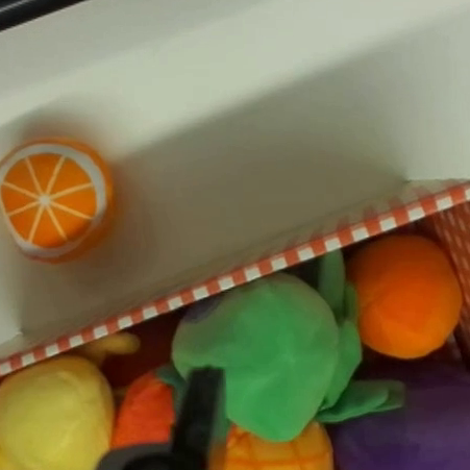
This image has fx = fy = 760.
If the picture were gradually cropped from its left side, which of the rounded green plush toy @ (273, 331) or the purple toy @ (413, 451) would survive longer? The purple toy
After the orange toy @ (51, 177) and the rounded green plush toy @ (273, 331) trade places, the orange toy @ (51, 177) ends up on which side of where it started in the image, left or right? Right
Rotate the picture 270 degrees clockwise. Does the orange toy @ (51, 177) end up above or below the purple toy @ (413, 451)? Below
